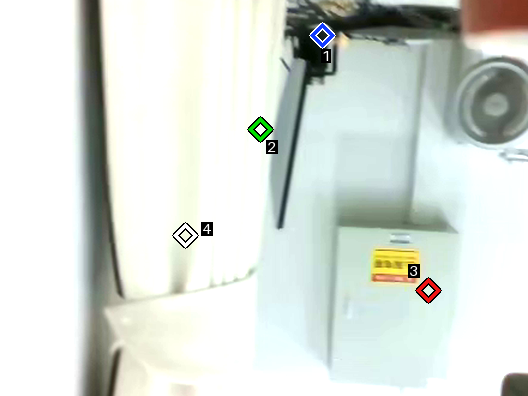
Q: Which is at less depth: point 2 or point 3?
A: Point 2
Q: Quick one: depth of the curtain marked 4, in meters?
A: 0.7 m
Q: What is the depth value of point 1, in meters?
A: 2.0 m
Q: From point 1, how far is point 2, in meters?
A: 1.3 m
